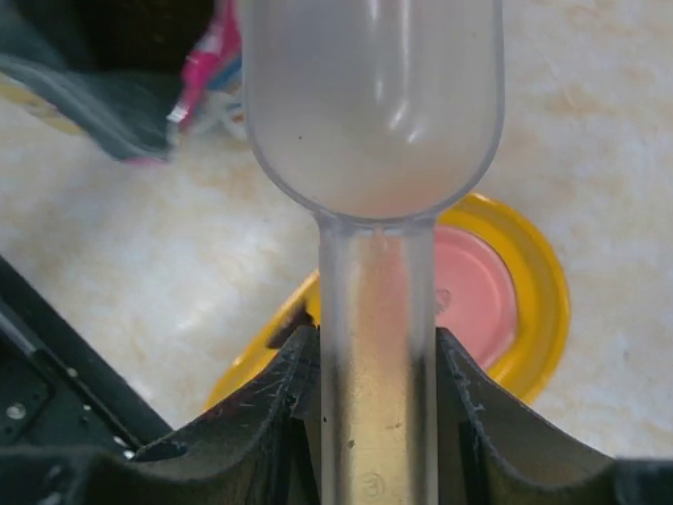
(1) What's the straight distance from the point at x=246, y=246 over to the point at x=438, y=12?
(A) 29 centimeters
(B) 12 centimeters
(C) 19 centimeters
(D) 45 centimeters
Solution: (D) 45 centimeters
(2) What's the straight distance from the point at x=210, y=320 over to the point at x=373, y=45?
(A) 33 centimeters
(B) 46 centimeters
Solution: (B) 46 centimeters
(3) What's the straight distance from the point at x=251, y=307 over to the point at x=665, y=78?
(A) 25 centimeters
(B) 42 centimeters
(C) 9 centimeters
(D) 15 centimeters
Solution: (B) 42 centimeters
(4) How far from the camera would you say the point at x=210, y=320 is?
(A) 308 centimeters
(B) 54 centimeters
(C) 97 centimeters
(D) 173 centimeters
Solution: (B) 54 centimeters
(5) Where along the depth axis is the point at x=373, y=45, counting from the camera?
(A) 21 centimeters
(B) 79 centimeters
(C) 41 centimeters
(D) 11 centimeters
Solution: (D) 11 centimeters
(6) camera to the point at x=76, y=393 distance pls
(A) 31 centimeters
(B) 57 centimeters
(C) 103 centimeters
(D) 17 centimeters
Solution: (B) 57 centimeters
